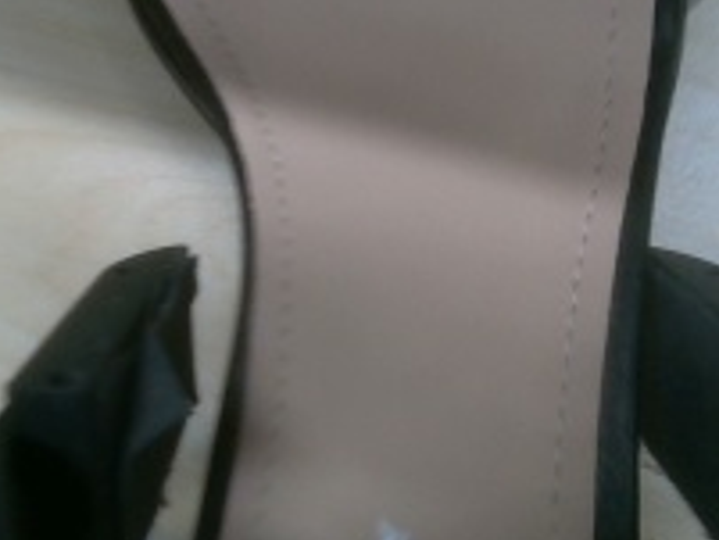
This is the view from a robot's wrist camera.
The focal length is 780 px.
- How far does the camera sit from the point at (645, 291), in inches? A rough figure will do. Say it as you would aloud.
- Four inches
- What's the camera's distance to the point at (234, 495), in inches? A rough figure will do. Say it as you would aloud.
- Four inches
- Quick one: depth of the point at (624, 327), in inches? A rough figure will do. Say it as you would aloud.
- Three inches
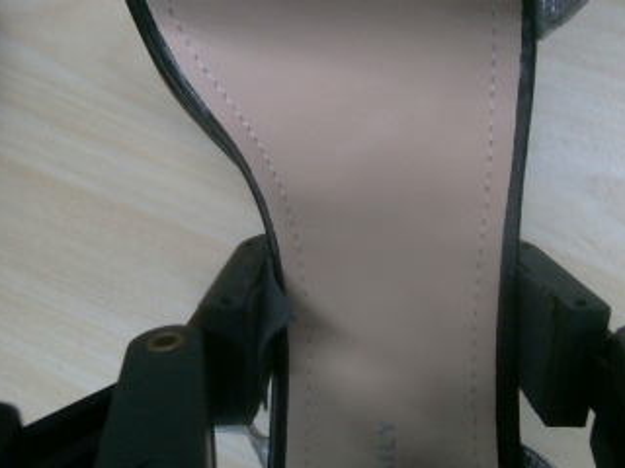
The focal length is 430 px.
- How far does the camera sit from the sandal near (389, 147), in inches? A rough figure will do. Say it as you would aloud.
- Three inches
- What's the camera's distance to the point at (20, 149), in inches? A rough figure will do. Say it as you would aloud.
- Seven inches
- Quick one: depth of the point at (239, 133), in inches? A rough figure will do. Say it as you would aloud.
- Three inches
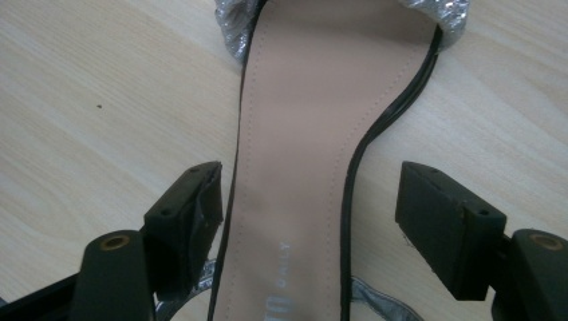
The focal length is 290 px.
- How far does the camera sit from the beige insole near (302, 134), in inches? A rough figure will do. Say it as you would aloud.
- Five inches
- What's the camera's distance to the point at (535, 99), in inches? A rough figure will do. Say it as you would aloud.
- Five inches
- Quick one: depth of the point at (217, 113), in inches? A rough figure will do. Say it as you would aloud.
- Six inches
